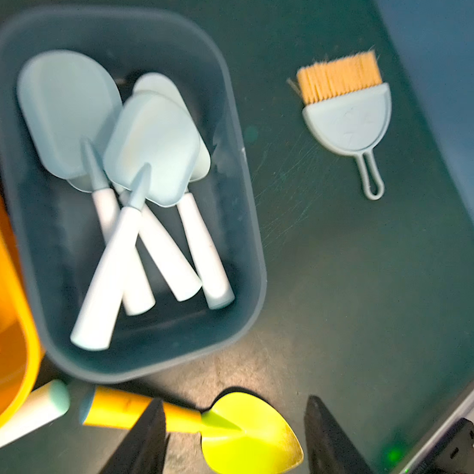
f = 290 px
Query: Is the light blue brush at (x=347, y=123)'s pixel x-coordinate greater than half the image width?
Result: Yes.
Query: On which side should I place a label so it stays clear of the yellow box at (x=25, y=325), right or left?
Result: Right.
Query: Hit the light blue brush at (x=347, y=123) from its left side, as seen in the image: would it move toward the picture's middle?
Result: No.
